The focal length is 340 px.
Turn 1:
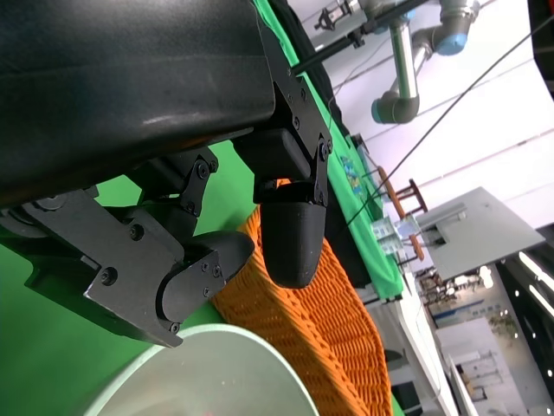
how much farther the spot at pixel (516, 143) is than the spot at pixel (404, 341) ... 0.71 m
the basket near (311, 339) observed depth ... 0.28 m
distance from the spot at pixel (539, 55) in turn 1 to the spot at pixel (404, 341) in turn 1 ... 3.86 m
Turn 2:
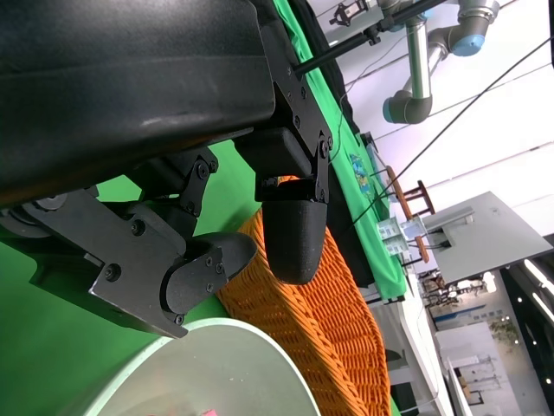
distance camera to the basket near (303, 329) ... 0.27 m
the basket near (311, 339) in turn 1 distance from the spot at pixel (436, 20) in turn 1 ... 1.62 m
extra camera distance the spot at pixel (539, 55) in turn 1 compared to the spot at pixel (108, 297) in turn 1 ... 3.35 m
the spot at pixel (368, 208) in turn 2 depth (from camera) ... 0.87 m
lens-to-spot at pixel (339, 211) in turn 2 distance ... 0.88 m
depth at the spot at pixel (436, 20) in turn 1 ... 1.44 m
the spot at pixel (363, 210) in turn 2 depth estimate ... 0.88 m
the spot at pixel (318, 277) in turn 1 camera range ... 0.46 m
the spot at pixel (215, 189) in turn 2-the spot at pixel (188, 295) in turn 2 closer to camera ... the spot at pixel (188, 295) in turn 2
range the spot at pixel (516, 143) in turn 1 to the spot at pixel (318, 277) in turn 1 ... 1.77 m
